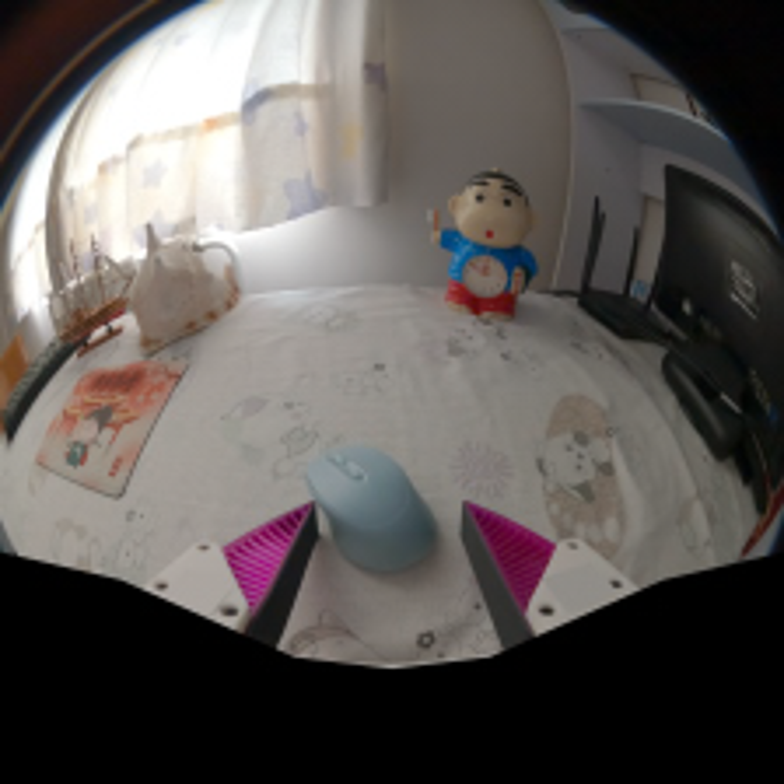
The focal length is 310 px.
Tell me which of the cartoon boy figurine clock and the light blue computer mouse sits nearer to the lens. The light blue computer mouse.
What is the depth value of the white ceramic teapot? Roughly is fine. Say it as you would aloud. Thirty-three centimetres.
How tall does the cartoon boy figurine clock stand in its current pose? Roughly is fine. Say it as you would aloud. Twenty centimetres.
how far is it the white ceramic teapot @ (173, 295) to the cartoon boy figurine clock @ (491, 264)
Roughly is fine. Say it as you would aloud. Forty-five centimetres.
